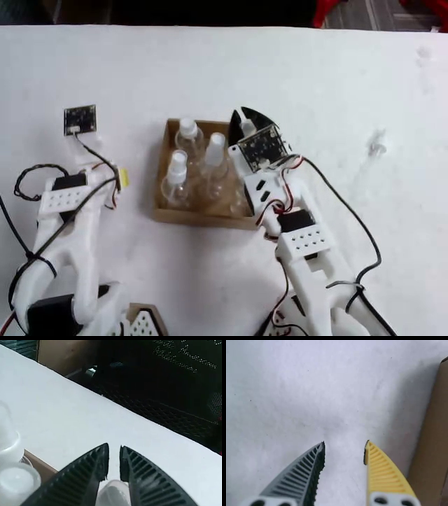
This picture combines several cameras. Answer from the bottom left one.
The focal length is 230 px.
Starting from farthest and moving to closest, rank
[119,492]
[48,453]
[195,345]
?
1. [195,345]
2. [48,453]
3. [119,492]

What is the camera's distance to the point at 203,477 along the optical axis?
395 millimetres

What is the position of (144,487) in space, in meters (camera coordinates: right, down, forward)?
(0.014, 0.027, 0.099)

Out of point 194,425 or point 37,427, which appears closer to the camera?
point 37,427

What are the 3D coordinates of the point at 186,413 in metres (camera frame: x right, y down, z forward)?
(0.222, -0.028, 0.665)

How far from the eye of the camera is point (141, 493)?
0.314 feet

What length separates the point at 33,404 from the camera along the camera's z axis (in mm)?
396

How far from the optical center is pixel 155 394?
67.6cm

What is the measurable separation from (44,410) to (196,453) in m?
0.293

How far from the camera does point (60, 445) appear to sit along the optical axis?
1.137ft

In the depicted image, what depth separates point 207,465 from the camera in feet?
1.394

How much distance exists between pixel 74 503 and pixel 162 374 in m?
0.583

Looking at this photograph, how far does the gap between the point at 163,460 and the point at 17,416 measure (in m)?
0.247

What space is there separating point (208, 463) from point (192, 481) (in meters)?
0.073

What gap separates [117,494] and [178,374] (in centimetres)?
53.4

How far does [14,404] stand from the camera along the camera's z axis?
0.379 metres

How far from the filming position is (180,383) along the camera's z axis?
621 mm

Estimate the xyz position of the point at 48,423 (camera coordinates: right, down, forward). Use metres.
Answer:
(-0.099, 0.000, 0.376)

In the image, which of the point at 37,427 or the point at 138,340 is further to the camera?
the point at 138,340

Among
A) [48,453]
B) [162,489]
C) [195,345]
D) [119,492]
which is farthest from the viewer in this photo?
[195,345]

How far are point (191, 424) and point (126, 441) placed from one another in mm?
349

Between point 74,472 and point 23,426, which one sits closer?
point 74,472

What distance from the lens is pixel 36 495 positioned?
0.093 metres
